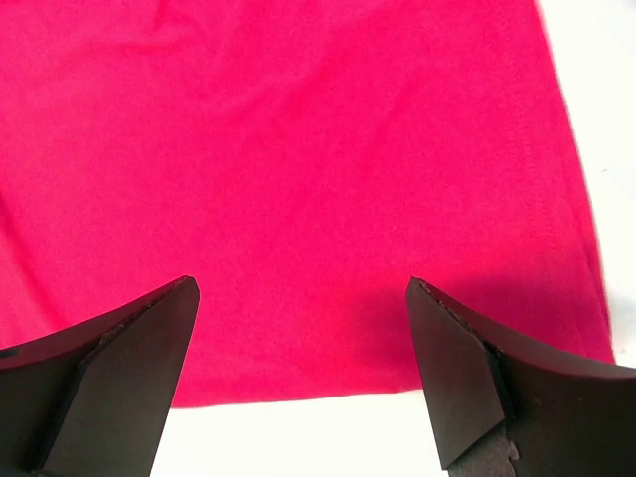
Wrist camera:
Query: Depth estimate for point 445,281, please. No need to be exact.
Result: 9 inches
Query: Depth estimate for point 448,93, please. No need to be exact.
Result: 8 inches
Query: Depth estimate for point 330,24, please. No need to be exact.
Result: 9 inches
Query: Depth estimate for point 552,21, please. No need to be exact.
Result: 8 inches
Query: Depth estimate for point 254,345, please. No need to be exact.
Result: 11 inches
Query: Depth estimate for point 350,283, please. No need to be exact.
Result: 10 inches
